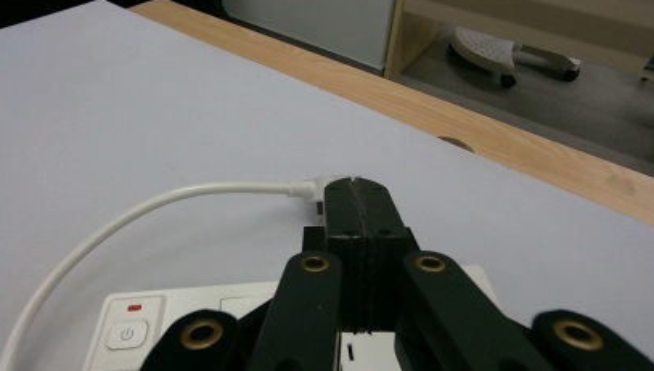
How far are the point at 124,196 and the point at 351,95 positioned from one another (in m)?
0.259

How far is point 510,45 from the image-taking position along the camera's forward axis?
166.2 centimetres

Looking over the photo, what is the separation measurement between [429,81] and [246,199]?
1.540 m

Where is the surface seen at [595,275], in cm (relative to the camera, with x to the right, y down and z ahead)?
(17.9, 6.0, 23.4)

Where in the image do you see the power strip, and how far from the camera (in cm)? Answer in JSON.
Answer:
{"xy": [163, 307], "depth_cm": 18.1}

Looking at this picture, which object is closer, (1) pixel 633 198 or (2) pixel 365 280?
(2) pixel 365 280

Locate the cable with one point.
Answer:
(135, 214)

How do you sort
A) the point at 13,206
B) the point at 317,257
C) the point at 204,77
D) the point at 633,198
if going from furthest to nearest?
the point at 204,77
the point at 633,198
the point at 13,206
the point at 317,257

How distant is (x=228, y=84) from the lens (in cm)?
37.6

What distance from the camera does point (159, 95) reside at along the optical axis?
14.02 inches

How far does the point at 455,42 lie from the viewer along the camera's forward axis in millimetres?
1698

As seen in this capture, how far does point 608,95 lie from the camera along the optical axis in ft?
5.313

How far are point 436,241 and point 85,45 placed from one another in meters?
0.464

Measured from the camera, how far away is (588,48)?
111.1 cm

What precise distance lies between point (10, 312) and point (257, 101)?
0.818ft

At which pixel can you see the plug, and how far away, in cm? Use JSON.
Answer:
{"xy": [307, 191], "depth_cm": 23.1}

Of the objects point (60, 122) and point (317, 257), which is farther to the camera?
point (60, 122)

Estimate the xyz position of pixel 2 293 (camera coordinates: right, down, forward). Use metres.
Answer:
(-0.195, 0.065, 0.206)

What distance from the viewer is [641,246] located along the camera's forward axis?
9.96 inches

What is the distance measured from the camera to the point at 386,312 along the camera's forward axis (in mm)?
81
